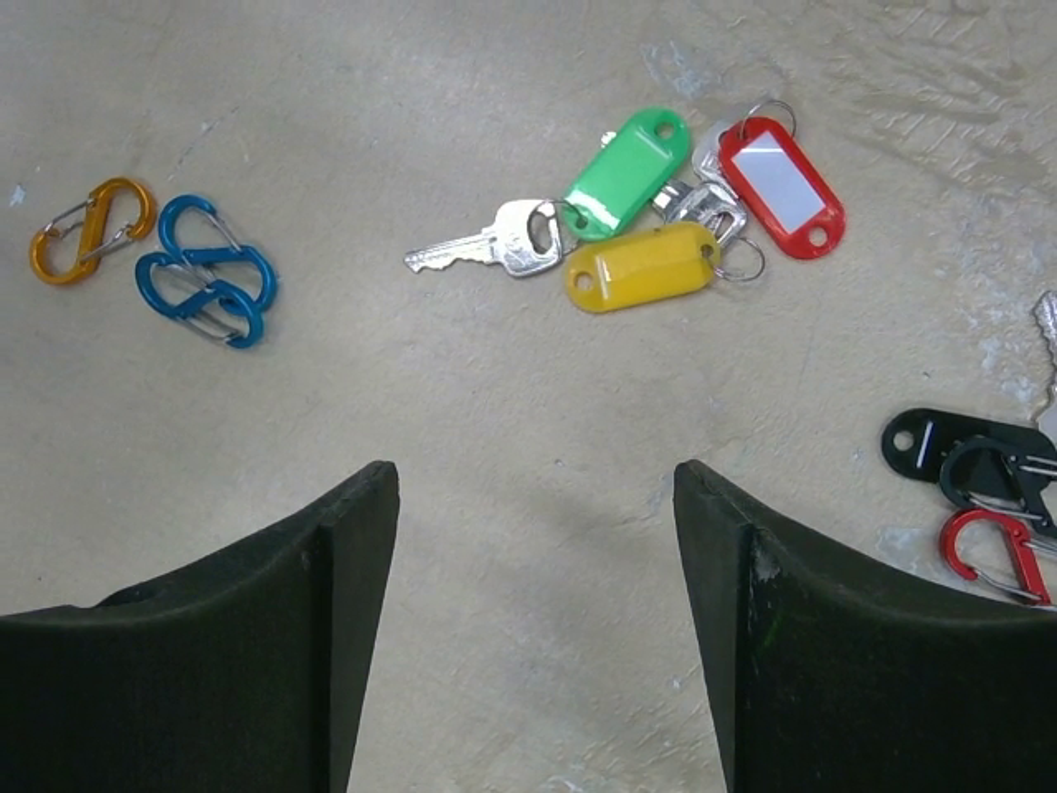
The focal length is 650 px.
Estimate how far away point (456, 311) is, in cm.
21.7
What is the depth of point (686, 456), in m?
0.207
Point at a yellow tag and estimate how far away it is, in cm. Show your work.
Pixel: (641, 268)
Edges: (565, 287), (719, 249)
Span in pixels = √((719 - 565)² + (287 - 249)²) = 159 px
Actual span ≈ 4.9 cm
Depth = focal length · actual span / span in pixels = 650 · 4.9 / 159 = 20.0 cm
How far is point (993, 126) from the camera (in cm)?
19.5
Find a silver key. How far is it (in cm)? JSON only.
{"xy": [496, 242], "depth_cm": 21.3}
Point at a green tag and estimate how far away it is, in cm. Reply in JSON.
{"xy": [625, 172], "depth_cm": 20.5}
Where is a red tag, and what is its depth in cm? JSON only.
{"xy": [780, 185], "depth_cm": 19.9}
